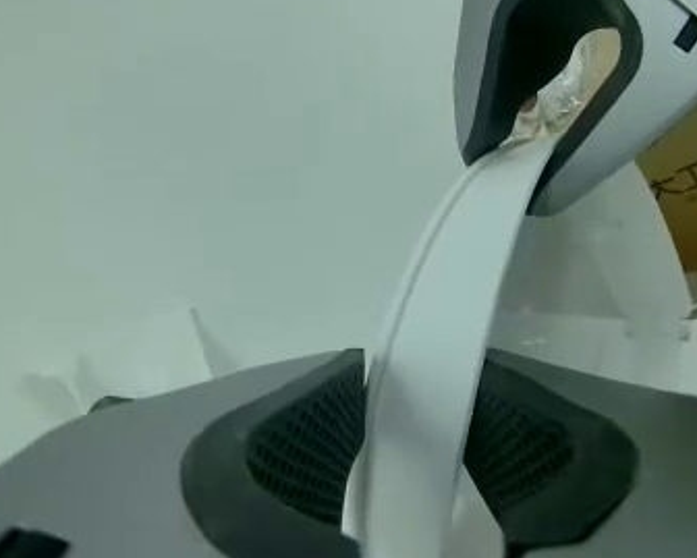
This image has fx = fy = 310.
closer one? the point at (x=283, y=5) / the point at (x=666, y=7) the point at (x=666, y=7)
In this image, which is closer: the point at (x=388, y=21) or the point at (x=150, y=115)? the point at (x=150, y=115)
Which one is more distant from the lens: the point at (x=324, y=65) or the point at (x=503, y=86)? the point at (x=324, y=65)
